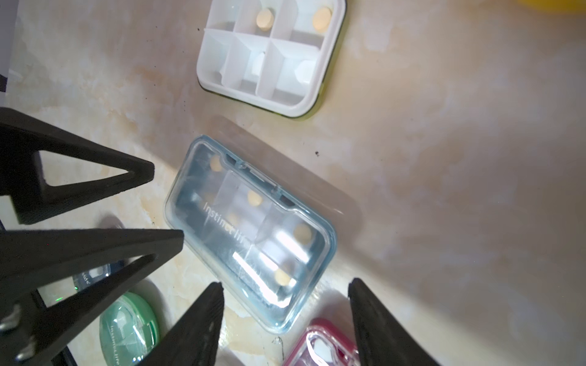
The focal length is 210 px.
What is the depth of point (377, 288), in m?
0.12
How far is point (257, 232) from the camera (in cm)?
14.6
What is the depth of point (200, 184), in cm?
15.9
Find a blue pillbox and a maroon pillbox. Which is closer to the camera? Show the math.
Blue pillbox: pixel (250, 234), depth: about 14.8 cm
Maroon pillbox: pixel (320, 345), depth: about 11.1 cm
Compare the depths: 11.1 < 14.8
Closer: maroon pillbox
